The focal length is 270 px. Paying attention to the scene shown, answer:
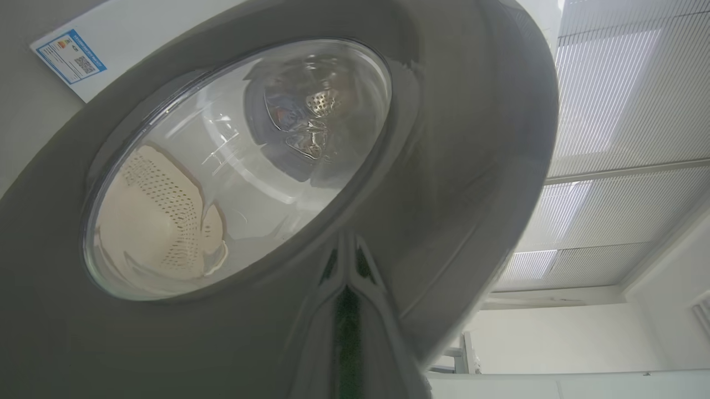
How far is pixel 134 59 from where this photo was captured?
1.262 feet

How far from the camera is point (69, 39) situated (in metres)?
0.356

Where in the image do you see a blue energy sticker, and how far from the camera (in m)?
[70,55], 0.372 m

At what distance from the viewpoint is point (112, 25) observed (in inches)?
13.62

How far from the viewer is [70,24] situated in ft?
1.119
